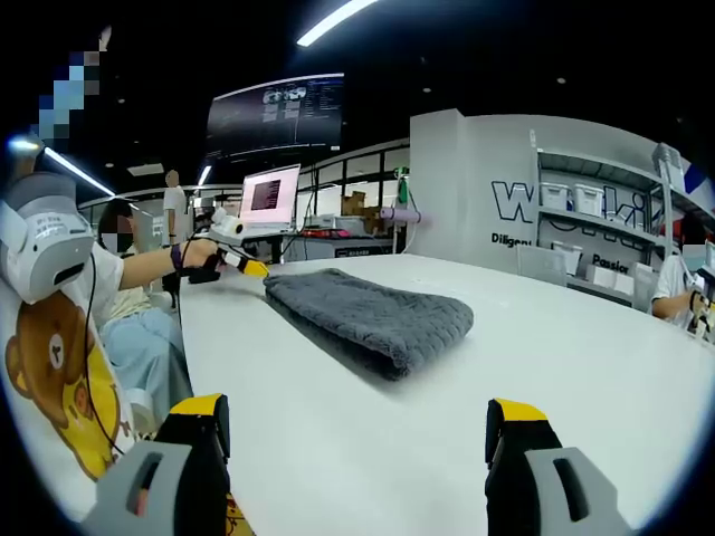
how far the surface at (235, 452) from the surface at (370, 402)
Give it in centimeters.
Approx. 12.2 cm

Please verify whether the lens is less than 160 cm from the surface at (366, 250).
No

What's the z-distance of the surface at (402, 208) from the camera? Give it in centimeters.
Approx. 256.9 cm

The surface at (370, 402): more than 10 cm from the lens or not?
Yes

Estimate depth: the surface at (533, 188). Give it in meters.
Approx. 1.822 m

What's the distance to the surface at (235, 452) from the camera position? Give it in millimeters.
Approx. 118 mm

